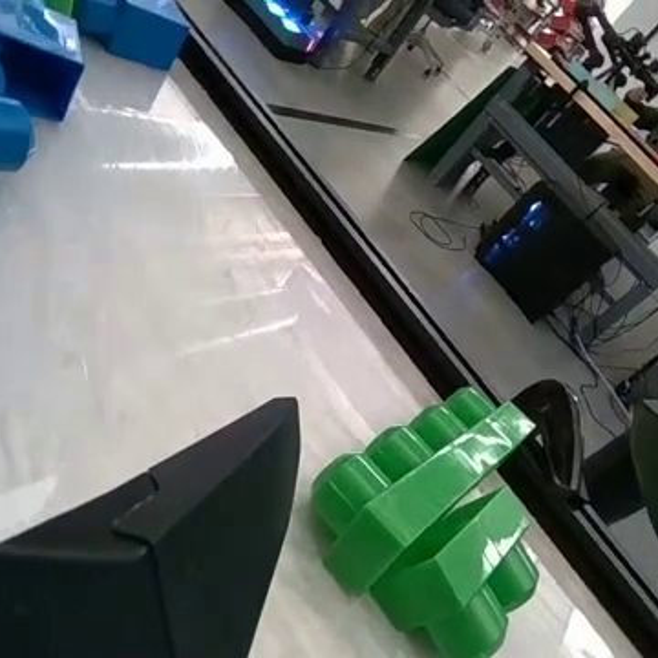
Q1. For alignment with the green block at (428, 494), how should the TCP move sideways and vertically in the tool frame?
A1. 0.3 centimeters to the left / 7.9 centimeters down

